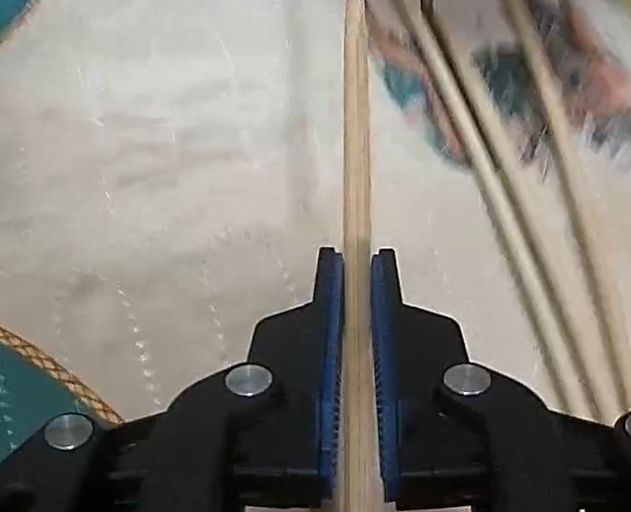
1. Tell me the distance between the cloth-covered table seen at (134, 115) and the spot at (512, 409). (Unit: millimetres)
The distance is about 120 mm.
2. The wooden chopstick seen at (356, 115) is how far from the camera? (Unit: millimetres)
154 mm.
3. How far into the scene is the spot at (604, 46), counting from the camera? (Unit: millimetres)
I'd estimate 180 mm.
